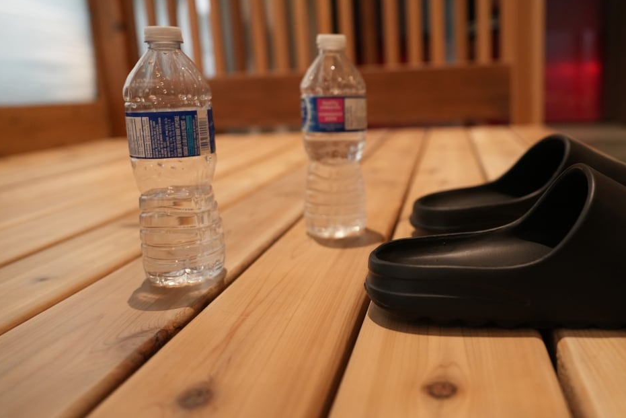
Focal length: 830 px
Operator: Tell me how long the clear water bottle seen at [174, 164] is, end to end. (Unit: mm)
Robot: Roughly 208 mm.
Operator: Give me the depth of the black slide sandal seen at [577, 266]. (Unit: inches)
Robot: Roughly 21.0 in.
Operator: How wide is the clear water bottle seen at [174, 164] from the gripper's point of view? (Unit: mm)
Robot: Roughly 66 mm.
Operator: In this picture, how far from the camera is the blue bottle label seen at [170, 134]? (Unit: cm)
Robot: Roughly 60.4 cm.
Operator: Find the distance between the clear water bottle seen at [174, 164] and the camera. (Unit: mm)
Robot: Roughly 729 mm.
